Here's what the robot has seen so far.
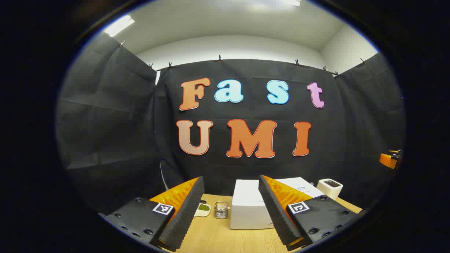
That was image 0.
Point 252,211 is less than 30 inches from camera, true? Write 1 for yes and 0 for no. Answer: 1
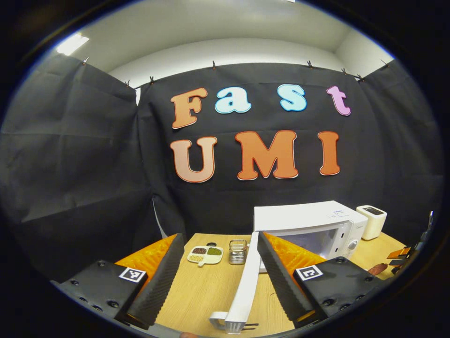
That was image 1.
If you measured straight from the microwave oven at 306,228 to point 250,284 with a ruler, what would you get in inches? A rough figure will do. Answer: 11 inches or so.
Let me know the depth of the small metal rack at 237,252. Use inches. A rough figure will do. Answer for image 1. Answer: The small metal rack at 237,252 sits about 22 inches away.
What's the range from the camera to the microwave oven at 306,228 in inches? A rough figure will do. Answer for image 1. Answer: That's 15 inches.
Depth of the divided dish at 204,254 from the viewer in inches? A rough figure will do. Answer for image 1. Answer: It's roughly 24 inches from the lens.
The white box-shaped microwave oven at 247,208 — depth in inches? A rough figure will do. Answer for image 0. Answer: Depth: 13 inches.
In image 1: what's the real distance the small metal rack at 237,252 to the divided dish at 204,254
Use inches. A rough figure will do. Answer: It's about 7 inches.
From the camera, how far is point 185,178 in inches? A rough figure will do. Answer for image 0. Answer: Approximately 37 inches.
